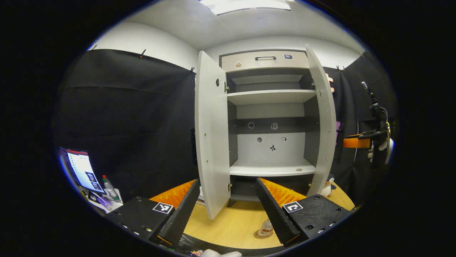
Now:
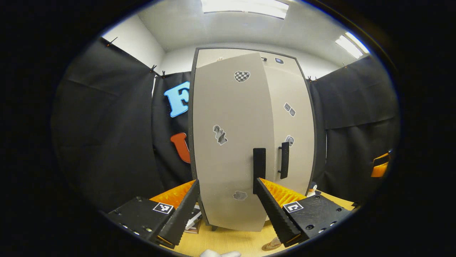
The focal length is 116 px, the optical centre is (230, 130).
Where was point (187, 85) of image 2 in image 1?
hidden
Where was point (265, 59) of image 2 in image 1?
[274, 57]
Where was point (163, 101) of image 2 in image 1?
hidden
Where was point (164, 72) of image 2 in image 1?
hidden
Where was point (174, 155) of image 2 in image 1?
hidden
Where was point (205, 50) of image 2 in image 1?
[226, 57]
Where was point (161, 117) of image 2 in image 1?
hidden
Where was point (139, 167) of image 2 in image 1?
[184, 149]
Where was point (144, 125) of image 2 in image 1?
[190, 116]
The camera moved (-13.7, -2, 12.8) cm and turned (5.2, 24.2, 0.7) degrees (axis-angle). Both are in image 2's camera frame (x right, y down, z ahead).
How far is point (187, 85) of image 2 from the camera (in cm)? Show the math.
Same point in image 1: hidden, so can't triangulate
Depth by eye ≈ 88.7 cm
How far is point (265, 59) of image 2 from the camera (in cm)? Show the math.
Same point in image 1: (274, 57)
Lens distortion: too large to triangulate
Depth by eye ≈ 39.1 cm
